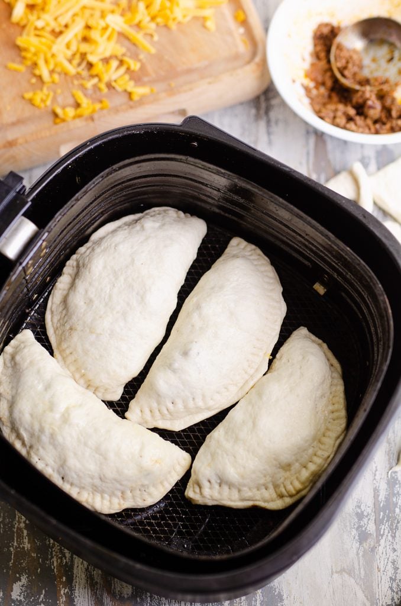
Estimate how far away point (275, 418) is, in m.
0.684
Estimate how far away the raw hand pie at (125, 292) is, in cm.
69.8
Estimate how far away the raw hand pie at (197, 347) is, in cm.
69.6
